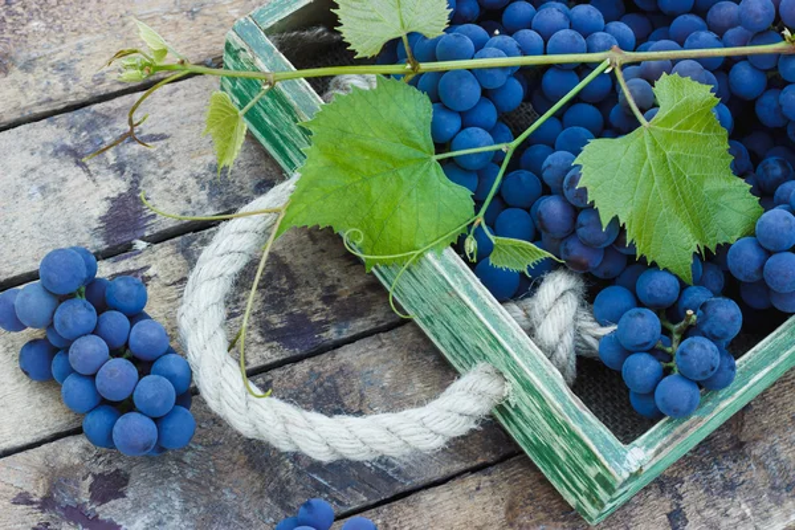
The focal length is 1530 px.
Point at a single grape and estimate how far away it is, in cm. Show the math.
Pixel: (718, 319)
Opposite edges: (697, 319), (741, 319)
Span in the image = 741 - 697 = 44 px
Actual span: about 1.6 cm
Depth = focal length * actual span / span in the image = 1530 * 1.6 / 44 = 55.6 cm
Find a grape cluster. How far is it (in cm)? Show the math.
Pixel: (667, 343)
Opposite edges: (620, 285), (706, 388)
Span in the image = sqrt((706 - 620)^2 + (388 - 285)^2) = 134 px
Actual span: about 5.1 cm
Depth = focal length * actual span / span in the image = 1530 * 5.1 / 134 = 58.2 cm
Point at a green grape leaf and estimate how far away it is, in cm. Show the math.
Pixel: (671, 179)
Opposite edges: (657, 81), (689, 282)
Span in the image = sqrt((689 - 657)^2 + (282 - 81)^2) = 204 px
Actual span: about 7.9 cm
Depth = focal length * actual span / span in the image = 1530 * 7.9 / 204 = 59.2 cm
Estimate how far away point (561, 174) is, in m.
0.605
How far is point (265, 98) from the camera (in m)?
0.663
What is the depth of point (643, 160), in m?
0.590
